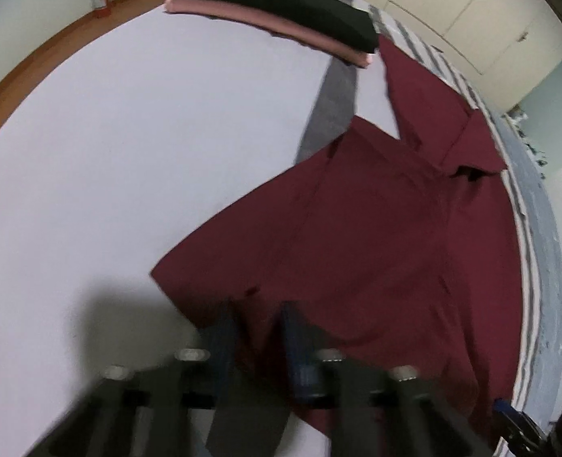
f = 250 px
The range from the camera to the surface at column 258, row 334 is 10.9 cm.
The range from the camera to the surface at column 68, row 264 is 9.1 cm.
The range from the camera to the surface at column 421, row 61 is 37.9 cm.
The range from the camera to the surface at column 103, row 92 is 12.5 cm.
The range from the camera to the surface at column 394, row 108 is 24.3 cm.
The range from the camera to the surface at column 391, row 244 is 15.2 cm.
